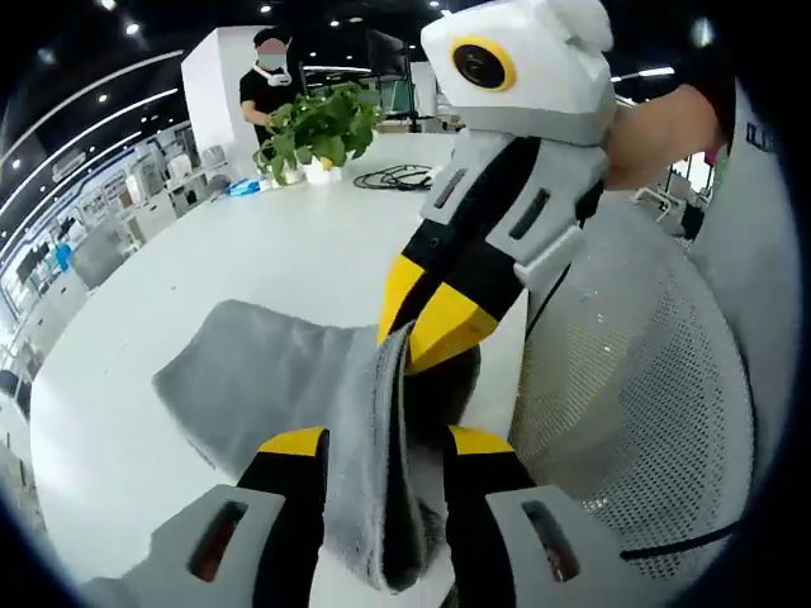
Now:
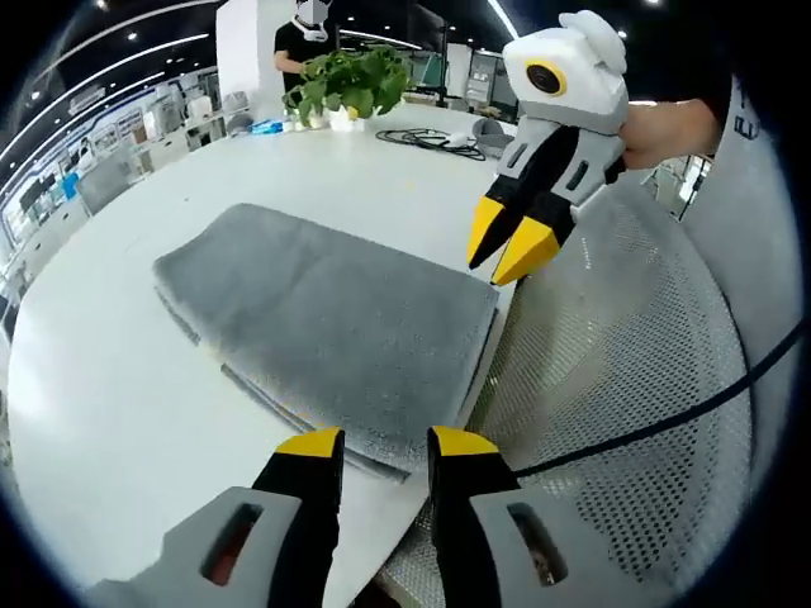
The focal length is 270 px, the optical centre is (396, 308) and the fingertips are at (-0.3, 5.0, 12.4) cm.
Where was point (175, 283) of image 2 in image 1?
[177, 403]
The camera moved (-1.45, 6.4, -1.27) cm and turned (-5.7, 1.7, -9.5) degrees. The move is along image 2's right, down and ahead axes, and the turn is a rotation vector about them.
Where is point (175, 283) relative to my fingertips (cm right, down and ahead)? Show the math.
Match in image 1: (177, 403)
Lens distortion: too large to triangulate
Depth ≈ 21.0 cm
Right of the camera ≈ -23.0 cm
Down from the camera ≈ -2.7 cm
From the fingertips = (right, down, depth) - fingertips = (-23.0, -2.7, 21.0) - (-0.3, 5.0, 12.4) = (-22.7, -7.7, 8.6) cm
Between the fingers? no
